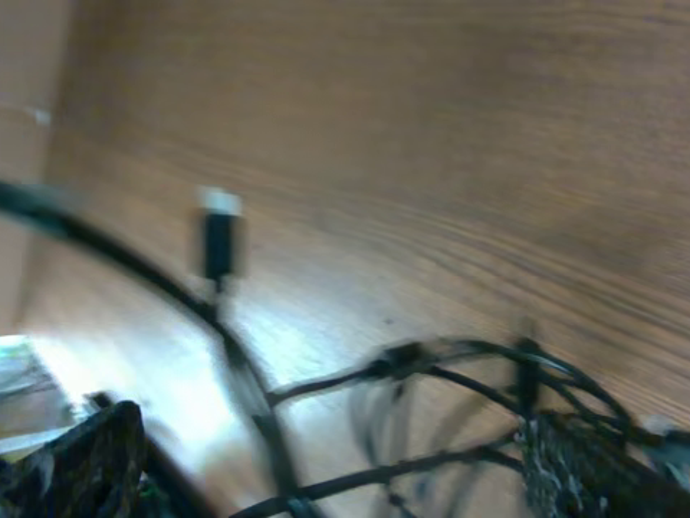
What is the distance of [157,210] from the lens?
55.8 cm

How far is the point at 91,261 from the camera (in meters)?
0.665

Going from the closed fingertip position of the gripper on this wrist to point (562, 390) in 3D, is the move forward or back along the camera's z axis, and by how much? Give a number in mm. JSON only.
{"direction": "forward", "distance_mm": 176}

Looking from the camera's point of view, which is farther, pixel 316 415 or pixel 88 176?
pixel 88 176

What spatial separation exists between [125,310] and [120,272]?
0.051 metres

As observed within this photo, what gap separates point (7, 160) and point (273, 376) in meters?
0.658

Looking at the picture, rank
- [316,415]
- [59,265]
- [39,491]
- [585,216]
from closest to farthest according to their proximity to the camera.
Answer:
[39,491], [585,216], [316,415], [59,265]

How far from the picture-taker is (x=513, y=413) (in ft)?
0.944

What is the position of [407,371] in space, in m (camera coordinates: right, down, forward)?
(0.045, 0.081, 0.335)

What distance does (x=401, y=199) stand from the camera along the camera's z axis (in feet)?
1.132

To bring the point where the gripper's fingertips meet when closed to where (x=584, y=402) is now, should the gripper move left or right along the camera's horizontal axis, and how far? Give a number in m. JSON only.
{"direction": "right", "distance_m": 0.136}

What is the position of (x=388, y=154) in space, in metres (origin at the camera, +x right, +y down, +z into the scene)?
(0.033, -0.079, 0.354)

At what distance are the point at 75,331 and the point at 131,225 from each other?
219 mm

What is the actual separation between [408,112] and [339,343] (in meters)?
0.185

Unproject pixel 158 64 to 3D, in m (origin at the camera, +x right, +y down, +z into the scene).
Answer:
(-0.231, -0.242, 0.574)

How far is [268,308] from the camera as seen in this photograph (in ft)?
1.405

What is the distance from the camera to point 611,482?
0.066 meters

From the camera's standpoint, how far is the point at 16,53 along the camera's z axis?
72.3 cm

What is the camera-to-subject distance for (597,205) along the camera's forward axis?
0.264 metres

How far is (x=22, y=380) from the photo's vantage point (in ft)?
7.350

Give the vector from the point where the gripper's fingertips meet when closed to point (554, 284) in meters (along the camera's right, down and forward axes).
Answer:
(0.125, -0.020, 0.182)

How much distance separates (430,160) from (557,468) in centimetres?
27.4

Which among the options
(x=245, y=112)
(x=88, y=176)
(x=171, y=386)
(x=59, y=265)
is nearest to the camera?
(x=245, y=112)

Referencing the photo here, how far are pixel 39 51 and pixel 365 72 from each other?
2.161 feet

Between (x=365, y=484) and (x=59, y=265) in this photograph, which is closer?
(x=365, y=484)

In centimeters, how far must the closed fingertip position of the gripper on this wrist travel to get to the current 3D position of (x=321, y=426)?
30.6
